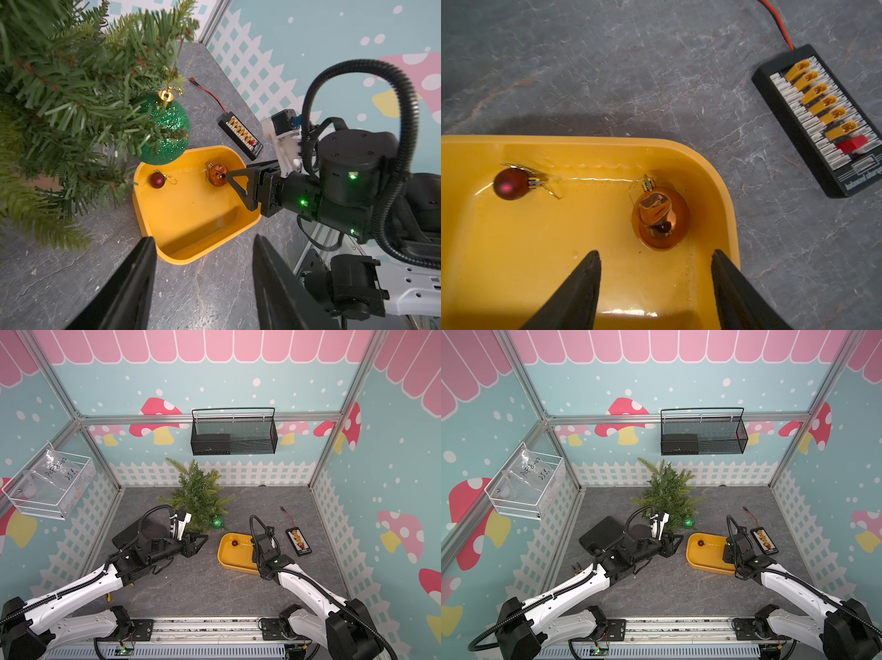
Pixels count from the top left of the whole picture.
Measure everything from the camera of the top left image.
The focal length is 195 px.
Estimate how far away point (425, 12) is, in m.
0.41
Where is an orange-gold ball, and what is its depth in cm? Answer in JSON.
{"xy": [217, 175], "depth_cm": 42.3}
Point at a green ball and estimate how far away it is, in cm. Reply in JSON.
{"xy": [164, 130], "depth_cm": 12.2}
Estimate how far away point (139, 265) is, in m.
0.08
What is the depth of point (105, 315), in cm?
6.1
